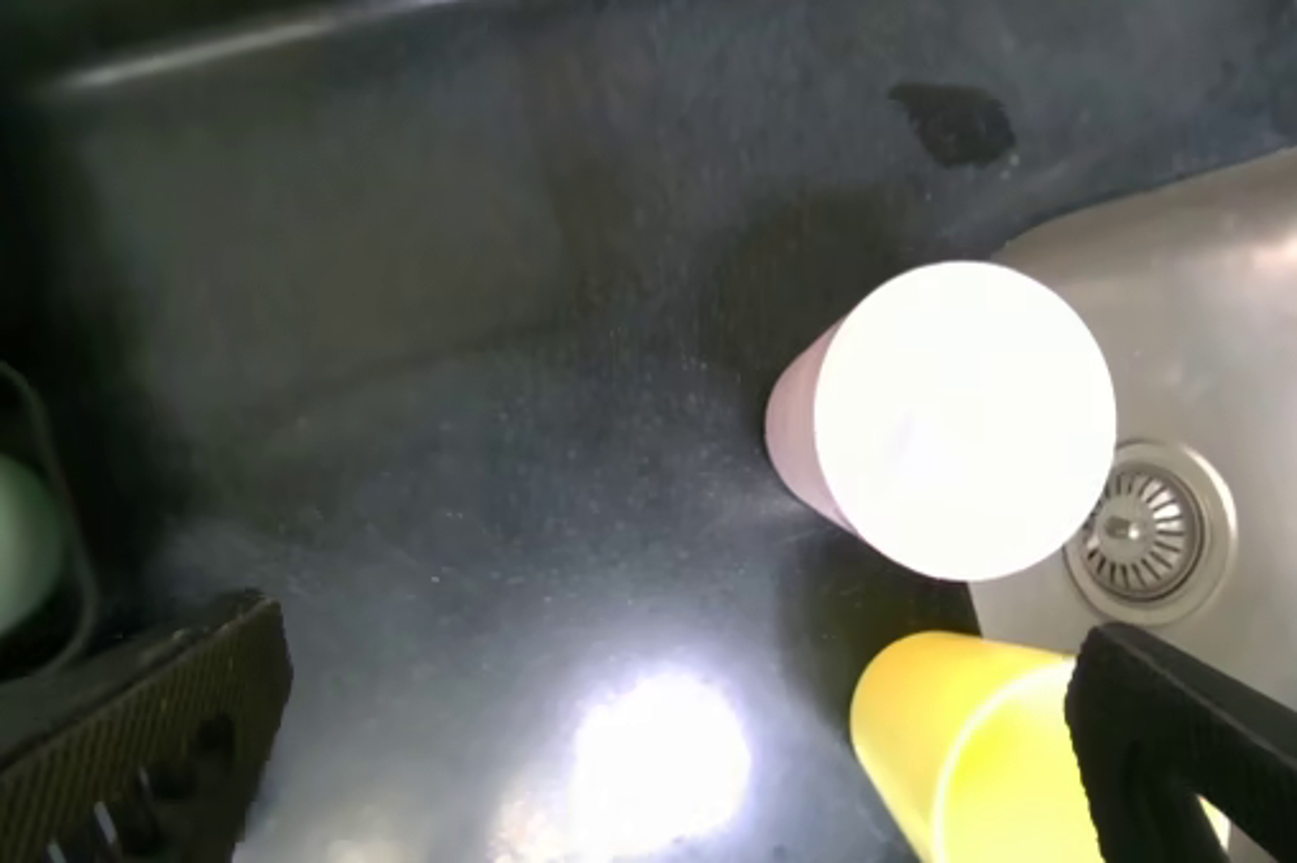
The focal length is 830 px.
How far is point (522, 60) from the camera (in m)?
0.279
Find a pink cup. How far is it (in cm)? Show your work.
Pixel: (961, 417)
Edges: (850, 531), (1072, 309)
Size in pixels = √((1072 − 850)² + (531 − 309)²) = 314 px
Real size ≈ 7.8 cm
Depth = focal length × real size ÷ size in pixels = 830 × 7.8 ÷ 314 = 20.6 cm
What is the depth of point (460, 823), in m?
0.258
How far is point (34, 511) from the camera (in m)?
0.226
